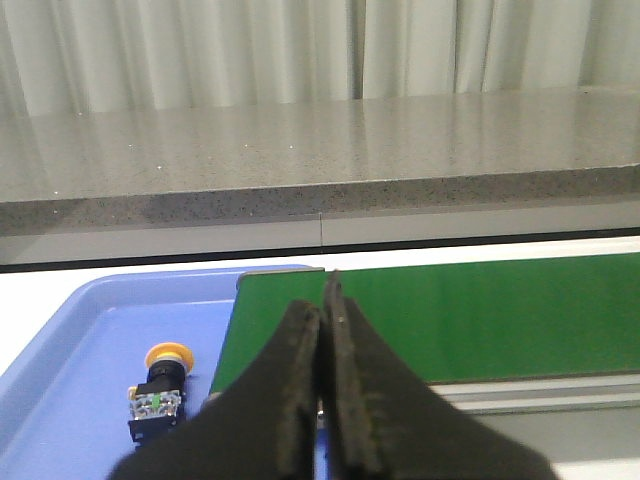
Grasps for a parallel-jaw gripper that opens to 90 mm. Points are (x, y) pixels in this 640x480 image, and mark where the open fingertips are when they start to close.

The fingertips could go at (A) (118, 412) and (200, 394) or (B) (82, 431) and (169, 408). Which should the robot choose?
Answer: A

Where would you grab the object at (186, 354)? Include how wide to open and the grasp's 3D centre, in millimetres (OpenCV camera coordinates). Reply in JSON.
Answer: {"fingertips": [[120, 409], [201, 399]], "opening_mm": 62, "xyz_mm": [-124, 145, 383]}

